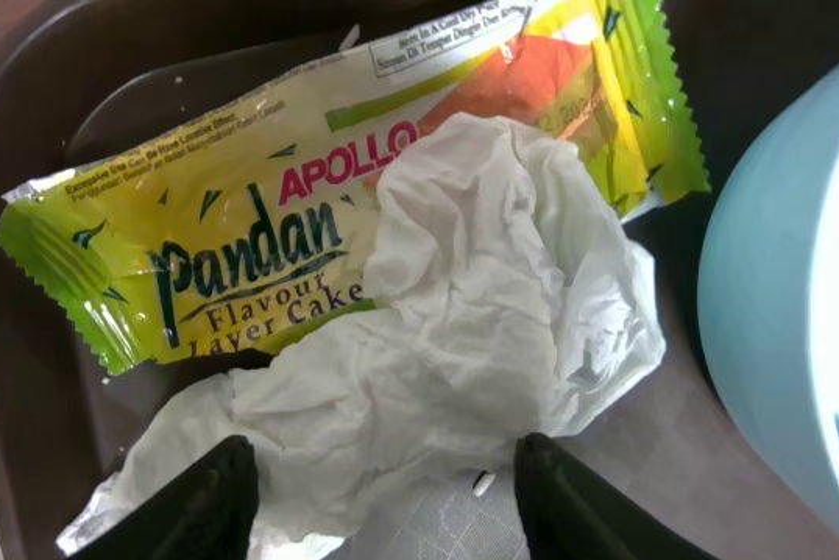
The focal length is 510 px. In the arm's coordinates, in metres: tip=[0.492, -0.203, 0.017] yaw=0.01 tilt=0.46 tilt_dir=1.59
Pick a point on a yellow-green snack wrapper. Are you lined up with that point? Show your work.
Yellow-green snack wrapper: at (195, 241)
Where the gripper would land: (376, 460)
Offset right in the image ≈ -0.037 m
Offset up in the image ≈ 0.042 m
Image right, in the arm's axes = (cos(yaw), sin(yaw)) = (cos(0.01), sin(0.01)) = (1.000, 0.010)
Image up, in the arm's axes = (-sin(yaw), cos(yaw)) = (-0.010, 1.000)
Move = offset right · image right + offset up · image up = -0.037 · (1.000, 0.010) + 0.042 · (-0.010, 1.000) = (-0.037, 0.042) m
Target = tip + move = (0.492, -0.203) + (-0.037, 0.042) = (0.455, -0.161) m
Length of the move = √((-0.037)² + 0.042²) = 0.056 m
Lined up (within 0.02 m)? 0.056 ≥ 0.02, so no
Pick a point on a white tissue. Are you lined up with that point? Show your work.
White tissue: at (510, 340)
Where the gripper would land: (376, 460)
Offset right in the image ≈ 0.022 m
Offset up in the image ≈ 0.025 m
Image right, in the arm's axes = (cos(yaw), sin(yaw)) = (cos(0.01), sin(0.01)) = (1.000, 0.010)
Image up, in the arm's axes = (-sin(yaw), cos(yaw)) = (-0.010, 1.000)
Move = offset right · image right + offset up · image up = 0.022 · (1.000, 0.010) + 0.025 · (-0.010, 1.000) = (0.022, 0.025) m
Target = tip + move = (0.492, -0.203) + (0.022, 0.025) = (0.514, -0.178) m
Length of the move = √(0.022² + 0.025²) = 0.033 m
Lined up (within 0.02 m)? 0.033 ≥ 0.02, so no
